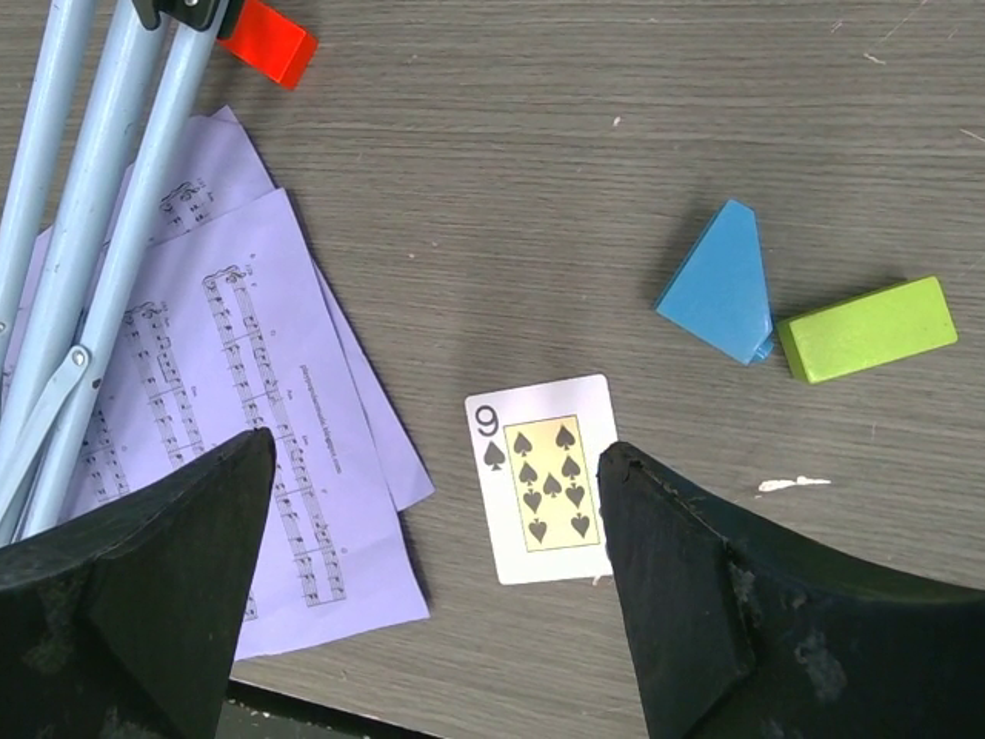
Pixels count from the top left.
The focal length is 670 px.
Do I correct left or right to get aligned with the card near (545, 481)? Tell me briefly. Right, that's it.
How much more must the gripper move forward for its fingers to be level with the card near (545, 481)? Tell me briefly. About 6.8 cm.
